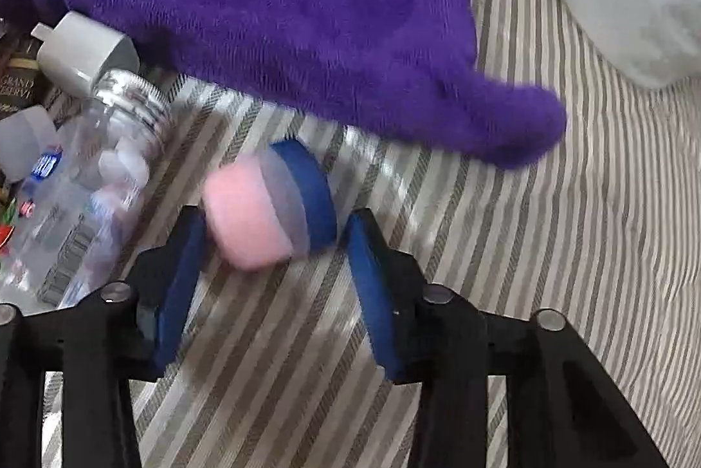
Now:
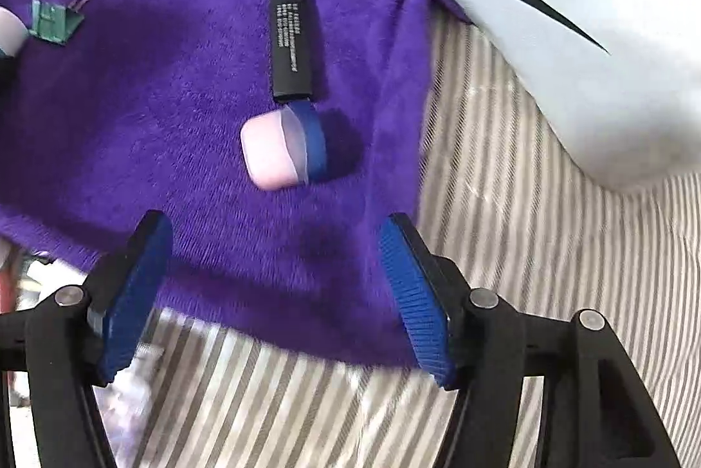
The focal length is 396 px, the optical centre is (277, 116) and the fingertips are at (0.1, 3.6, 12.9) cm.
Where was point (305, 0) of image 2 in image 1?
out of view
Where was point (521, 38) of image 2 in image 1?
out of view
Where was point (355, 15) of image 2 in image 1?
out of view
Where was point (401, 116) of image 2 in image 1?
out of view
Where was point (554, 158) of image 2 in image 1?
[574, 36]
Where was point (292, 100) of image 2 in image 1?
out of view
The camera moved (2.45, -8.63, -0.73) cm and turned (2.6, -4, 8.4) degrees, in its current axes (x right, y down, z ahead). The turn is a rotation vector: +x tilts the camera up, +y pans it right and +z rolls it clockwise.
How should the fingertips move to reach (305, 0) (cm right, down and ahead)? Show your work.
Match in image 1: out of view, so can't triangulate
Depth: about 22.3 cm
Right of the camera: about 1.6 cm
Down from the camera: about -6.7 cm
From the fingertips = (right, down, depth) - fingertips = (1.6, -6.7, 22.3) - (0.1, 3.6, 12.9) = (1.5, -10.3, 9.4) cm
Between the fingers? no
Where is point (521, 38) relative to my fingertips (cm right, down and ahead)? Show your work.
Match in image 1: out of view, so can't triangulate
Depth: about 16.6 cm
Right of the camera: about 12.1 cm
Down from the camera: about -3.8 cm
From the fingertips = (right, down, depth) - fingertips = (12.1, -3.8, 16.6) - (0.1, 3.6, 12.9) = (12.0, -7.4, 3.7) cm
Between the fingers? no
